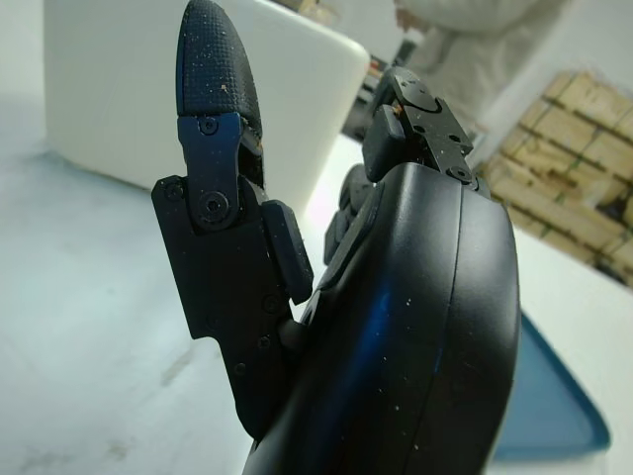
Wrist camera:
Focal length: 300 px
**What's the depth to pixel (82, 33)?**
19.1 centimetres

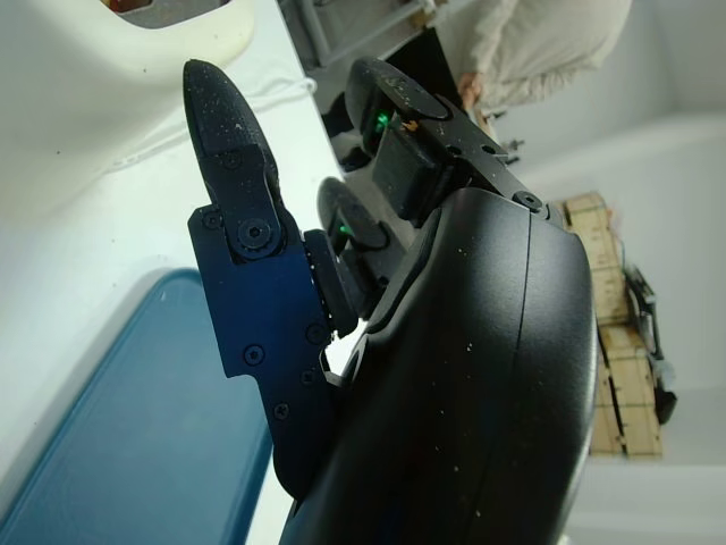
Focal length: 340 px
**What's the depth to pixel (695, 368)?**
260.4 centimetres

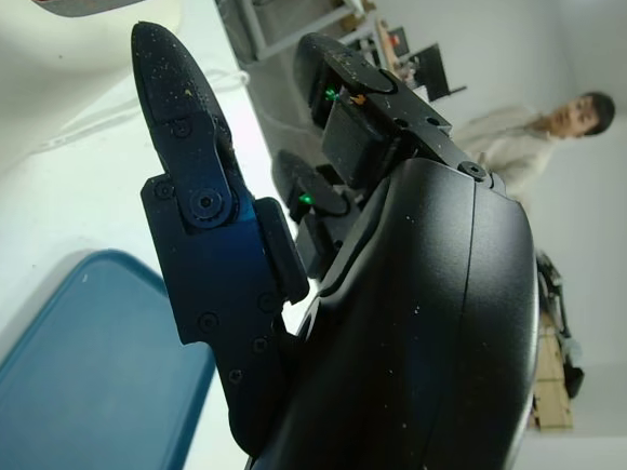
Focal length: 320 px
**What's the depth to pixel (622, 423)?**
263.3 centimetres

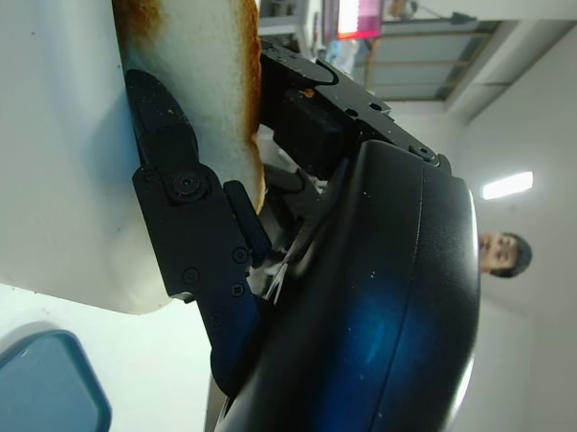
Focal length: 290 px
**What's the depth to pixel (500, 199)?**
356.0 centimetres

